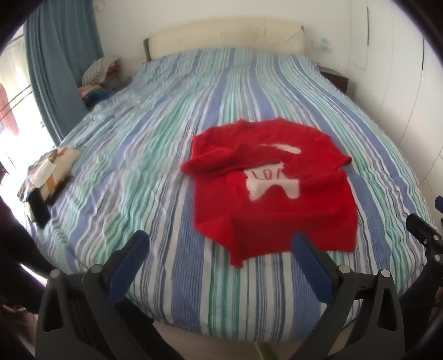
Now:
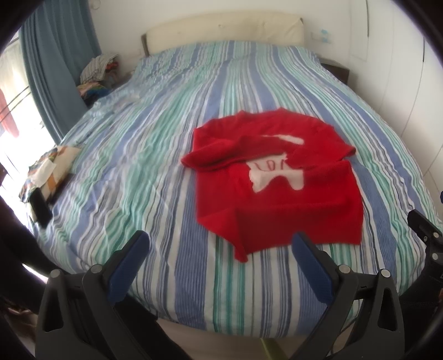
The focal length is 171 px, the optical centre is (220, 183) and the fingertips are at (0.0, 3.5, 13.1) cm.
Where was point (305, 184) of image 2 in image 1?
[301, 193]
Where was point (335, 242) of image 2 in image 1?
[329, 250]
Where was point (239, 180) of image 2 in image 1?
[237, 188]
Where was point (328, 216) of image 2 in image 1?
[322, 225]
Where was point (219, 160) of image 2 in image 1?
[217, 167]
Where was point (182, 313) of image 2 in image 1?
[178, 316]
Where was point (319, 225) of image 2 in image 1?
[313, 233]
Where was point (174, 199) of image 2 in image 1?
[172, 205]
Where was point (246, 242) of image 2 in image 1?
[241, 249]
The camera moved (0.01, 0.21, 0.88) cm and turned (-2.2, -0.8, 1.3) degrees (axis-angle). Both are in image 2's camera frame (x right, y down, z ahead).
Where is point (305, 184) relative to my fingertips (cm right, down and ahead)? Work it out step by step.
Same point in image 1: (301, 193)
Lens distortion: small
With the camera's turn undone = (301, 193) rotated by (2.2, 0.8, -1.3) degrees = (304, 185)
Shift in x = 304 − 305 = -1 px, too small to triangulate
Depth by eye ≈ 32.3 cm
Right of the camera ≈ 17.6 cm
Down from the camera ≈ 0.2 cm
From the fingertips = (right, down, depth) − fingertips = (17.6, 0.2, 32.3) − (0.0, 3.5, 13.1) = (17.6, -3.3, 19.2) cm
Is that point where the fingertips would close? no
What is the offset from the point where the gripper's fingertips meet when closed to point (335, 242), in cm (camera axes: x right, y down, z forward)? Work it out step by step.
Same point in image 1: (329, 250)
Lens distortion: too large to triangulate
Depth by eye ≈ 24.1 cm
Right of the camera ≈ 20.6 cm
Down from the camera ≈ 10.5 cm
From the fingertips = (right, down, depth) − fingertips = (20.6, 10.5, 24.1) − (0.0, 3.5, 13.1) = (20.6, 7.0, 11.0) cm
Is that point where the fingertips would close? no
